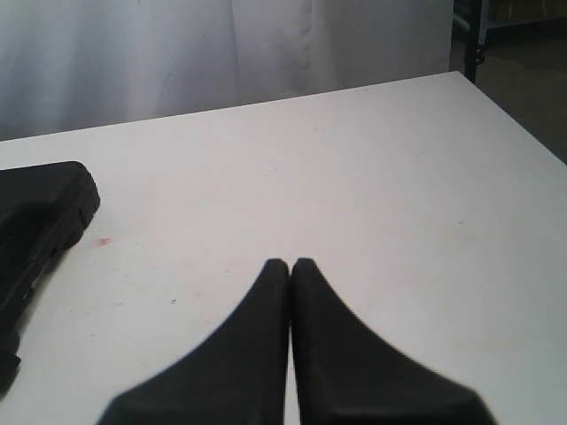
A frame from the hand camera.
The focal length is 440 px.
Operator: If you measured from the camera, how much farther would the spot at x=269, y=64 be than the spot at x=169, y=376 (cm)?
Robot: Something like 74.1 centimetres.
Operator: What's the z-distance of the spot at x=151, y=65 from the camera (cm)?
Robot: Approximately 80.9 centimetres.
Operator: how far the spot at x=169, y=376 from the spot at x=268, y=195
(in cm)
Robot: About 41.3 centimetres apart.
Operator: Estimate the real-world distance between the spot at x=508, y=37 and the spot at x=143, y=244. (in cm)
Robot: Best guess: 303.8 centimetres.
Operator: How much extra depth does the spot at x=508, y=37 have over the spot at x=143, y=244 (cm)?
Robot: Depth difference is 237.5 centimetres.
